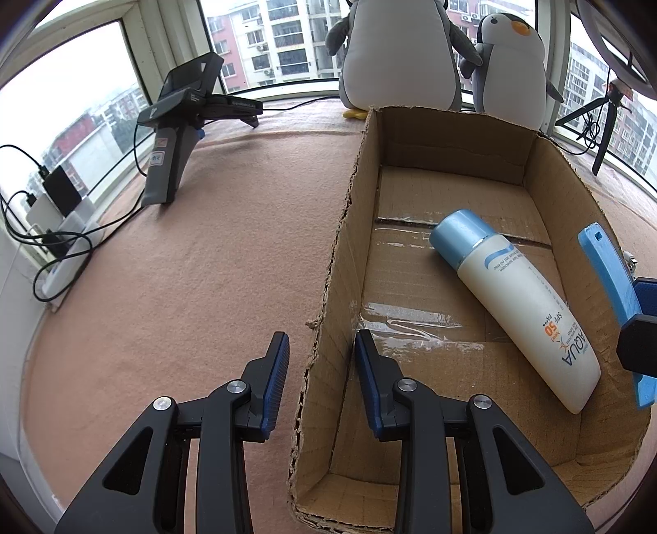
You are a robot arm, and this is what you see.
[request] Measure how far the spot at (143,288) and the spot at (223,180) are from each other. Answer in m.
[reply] ~0.138 m.
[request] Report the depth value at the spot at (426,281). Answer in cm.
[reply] ~14.2 cm.
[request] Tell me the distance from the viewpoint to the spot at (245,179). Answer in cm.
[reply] ~23.3 cm.
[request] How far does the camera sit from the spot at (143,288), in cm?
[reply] ~17.1 cm.
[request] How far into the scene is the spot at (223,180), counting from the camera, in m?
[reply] ~0.240 m.
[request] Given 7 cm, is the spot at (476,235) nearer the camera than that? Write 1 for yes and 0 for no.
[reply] 0
